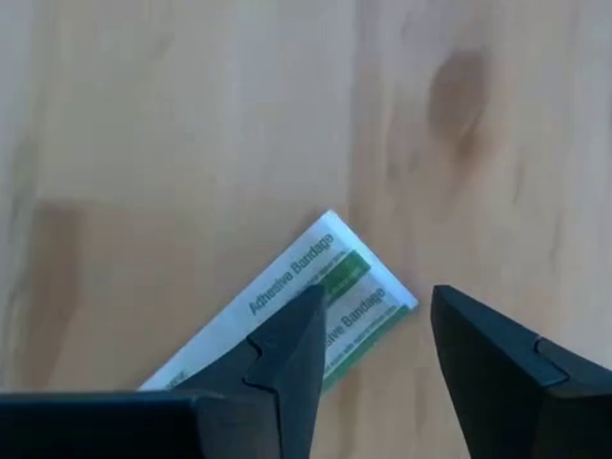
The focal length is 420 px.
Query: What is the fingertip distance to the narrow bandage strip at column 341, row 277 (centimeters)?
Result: 1.4
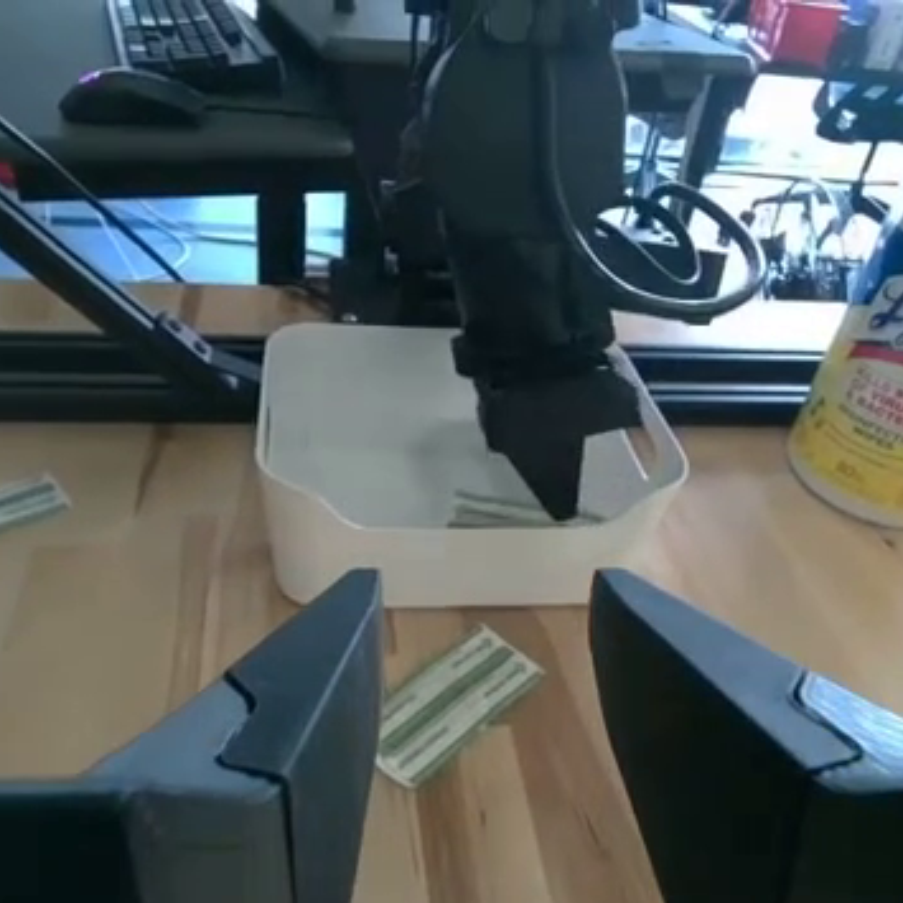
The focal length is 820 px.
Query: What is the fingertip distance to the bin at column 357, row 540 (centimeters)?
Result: 25.0
